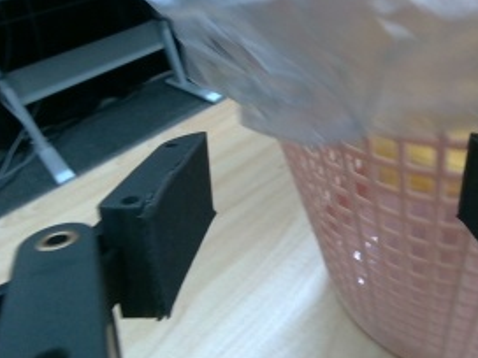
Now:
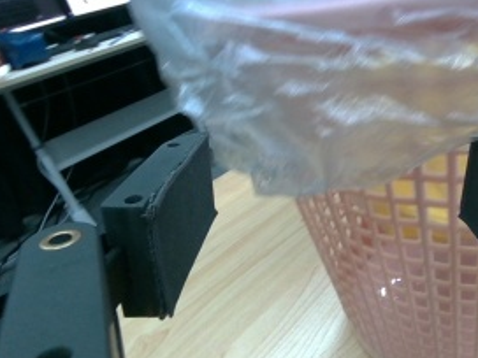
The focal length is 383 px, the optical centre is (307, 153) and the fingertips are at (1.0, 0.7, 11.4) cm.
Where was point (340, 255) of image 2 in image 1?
[325, 205]
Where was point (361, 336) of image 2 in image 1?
[340, 292]
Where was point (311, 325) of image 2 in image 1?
[284, 280]
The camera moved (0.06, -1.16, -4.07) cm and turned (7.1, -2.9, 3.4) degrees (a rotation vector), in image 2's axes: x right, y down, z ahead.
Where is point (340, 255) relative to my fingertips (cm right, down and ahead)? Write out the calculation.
In image 1: (325, 205)
Lens distortion: small
Corrected for the turn = (325, 205) rotated by (-7.1, 2.9, -3.4) degrees = (350, 253)
Disparity in x = 350 - 340 = 10 px
Pixels from centre = 350 - 307 = 43 px
Depth = (focal length * move right - pixels from centre * move ahead) / disparity = (383 * 0.06 - 43 * (-4.07)) / 10 = (22.98 - (-175.01)) / 10 = 197.99 / 10 = 19.8 cm
Right of the camera = (x - centre x) * depth / focal length = (340 - 307) * 19.8 / 383 = 1.7 cm
Down from the camera = (y - centre y) * depth / focal length = (255 - 153) * 19.8 / 383 = 5.3 cm
Offset = (right, down, depth) - fingertips = (1.7, 5.3, 19.8) - (1.0, 0.7, 11.4) = (0.7, 4.6, 8.4) cm
Would the fingertips close on that exact spot? no
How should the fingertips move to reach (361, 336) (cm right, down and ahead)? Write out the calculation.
In image 1: (340, 292)
Lens distortion: small
Corrected for the turn = (340, 292) rotated by (-7.1, 2.9, -3.4) degrees = (372, 347)
Disparity in x = 372 - 361 = 11 px
Pixels from centre = 372 - 307 = 65 px
Depth = (focal length * move right - pixels from centre * move ahead) / disparity = (383 * 0.06 - 65 * (-4.07)) / 11 = (22.98 - (-264.55)) / 11 = 287.53 / 11 = 26.1 cm
Right of the camera = (x - centre x) * depth / focal length = (361 - 307) * 26.1 / 383 = 3.7 cm
Down from the camera = (y - centre y) * depth / focal length = (336 - 153) * 26.1 / 383 = 12.5 cm
Offset = (right, down, depth) - fingertips = (3.7, 12.5, 26.1) - (1.0, 0.7, 11.4) = (2.7, 11.8, 14.7) cm
Would the fingertips close on that exact spot? no
